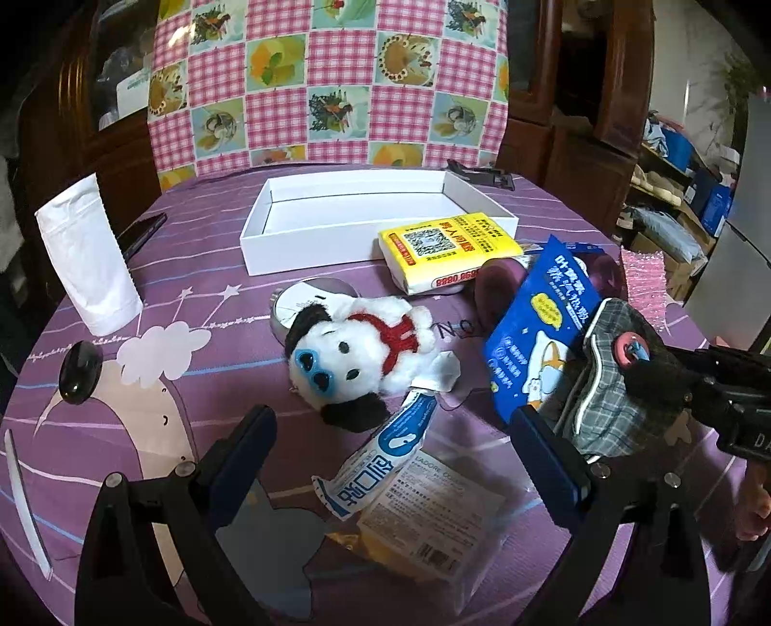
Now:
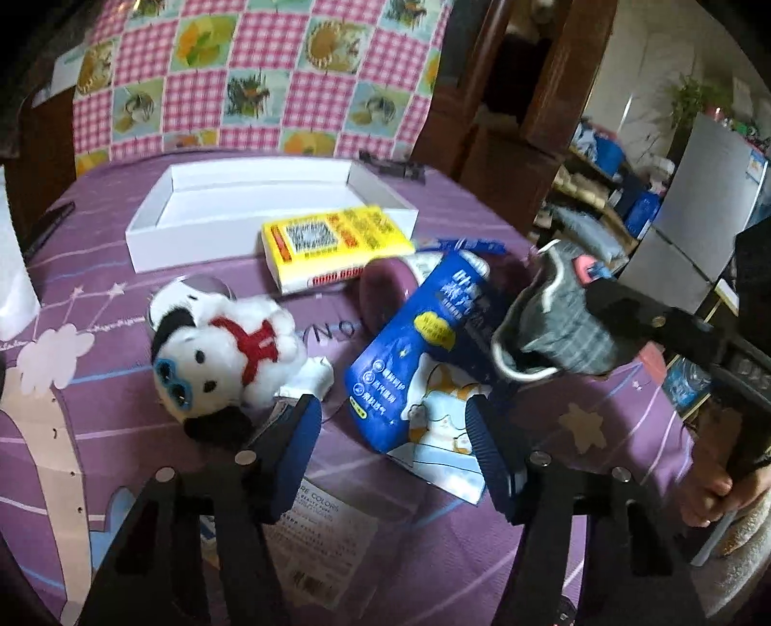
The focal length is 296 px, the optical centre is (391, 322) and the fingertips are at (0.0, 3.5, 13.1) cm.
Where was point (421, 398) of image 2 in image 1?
[538, 373]
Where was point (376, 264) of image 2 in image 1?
[490, 265]
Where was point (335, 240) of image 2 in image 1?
[452, 245]
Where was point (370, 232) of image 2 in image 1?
[482, 237]
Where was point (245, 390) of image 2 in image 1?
[384, 379]
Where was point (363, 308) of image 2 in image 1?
[479, 307]
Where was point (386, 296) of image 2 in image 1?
[498, 296]
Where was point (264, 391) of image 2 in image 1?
[402, 380]
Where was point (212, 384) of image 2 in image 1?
[355, 373]
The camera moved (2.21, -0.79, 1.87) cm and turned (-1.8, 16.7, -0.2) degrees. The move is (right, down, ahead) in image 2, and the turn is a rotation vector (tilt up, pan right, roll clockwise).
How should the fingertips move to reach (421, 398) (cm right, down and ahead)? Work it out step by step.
In image 1: (538, 373)
Lens distortion: too large to triangulate
Depth by eye ≈ 14.0 cm
Right of the camera = (x - centre x) * depth / focal length = (421 - 391) * 14.0 / 296 = 1.4 cm
Down from the camera = (y - centre y) * depth / focal length = (398 - 322) * 14.0 / 296 = 3.6 cm
From the fingertips = (right, down, depth) - fingertips = (1.4, 3.6, 14.0) - (0.0, 3.5, 13.1) = (1.4, 0.1, 0.9) cm
Would closing now pinch that exact spot? maybe
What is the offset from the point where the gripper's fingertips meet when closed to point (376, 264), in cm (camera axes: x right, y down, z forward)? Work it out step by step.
In image 1: (490, 265)
Lens distortion: too large to triangulate
Depth by eye ≈ 17.4 cm
Right of the camera = (x - centre x) * depth / focal length = (376 - 391) * 17.4 / 296 = -0.9 cm
Down from the camera = (y - centre y) * depth / focal length = (264 - 322) * 17.4 / 296 = -3.4 cm
From the fingertips = (right, down, depth) - fingertips = (-0.9, -3.4, 17.4) - (0.0, 3.5, 13.1) = (-0.9, -6.9, 4.3) cm
Would closing now pinch that exact spot? no
